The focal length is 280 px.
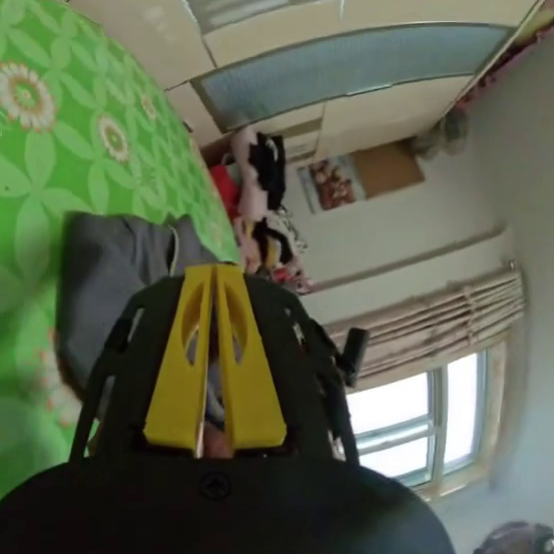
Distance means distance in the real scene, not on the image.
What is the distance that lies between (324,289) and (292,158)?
3.966 feet

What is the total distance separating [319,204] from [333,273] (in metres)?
0.66

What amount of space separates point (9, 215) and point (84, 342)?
111 millimetres

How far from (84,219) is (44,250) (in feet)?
0.16

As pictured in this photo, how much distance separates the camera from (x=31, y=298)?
145 mm

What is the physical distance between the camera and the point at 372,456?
9.899 ft

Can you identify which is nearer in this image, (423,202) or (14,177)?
(14,177)

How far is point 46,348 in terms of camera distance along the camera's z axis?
0.15 meters

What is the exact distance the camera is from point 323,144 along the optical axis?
195.7cm

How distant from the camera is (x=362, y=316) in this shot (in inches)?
101.12

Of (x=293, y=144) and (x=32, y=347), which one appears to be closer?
(x=32, y=347)

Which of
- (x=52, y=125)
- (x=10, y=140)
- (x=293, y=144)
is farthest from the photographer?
(x=293, y=144)

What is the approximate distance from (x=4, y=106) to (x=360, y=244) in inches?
107.28

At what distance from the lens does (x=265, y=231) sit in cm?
212.7

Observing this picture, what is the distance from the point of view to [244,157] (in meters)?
1.33

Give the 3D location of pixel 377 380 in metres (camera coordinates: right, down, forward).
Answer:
(0.962, 0.934, 2.503)

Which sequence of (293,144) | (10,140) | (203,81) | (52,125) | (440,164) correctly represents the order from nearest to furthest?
(10,140) < (52,125) < (203,81) < (293,144) < (440,164)

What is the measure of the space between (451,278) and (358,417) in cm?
177.2

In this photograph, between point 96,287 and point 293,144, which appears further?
point 293,144

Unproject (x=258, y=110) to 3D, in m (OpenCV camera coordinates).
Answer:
(-0.050, -0.790, 1.219)

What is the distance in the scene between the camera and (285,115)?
135.6 cm

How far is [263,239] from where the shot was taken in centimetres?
214.3

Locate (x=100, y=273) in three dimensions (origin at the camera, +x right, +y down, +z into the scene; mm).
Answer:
(-139, -2, 194)
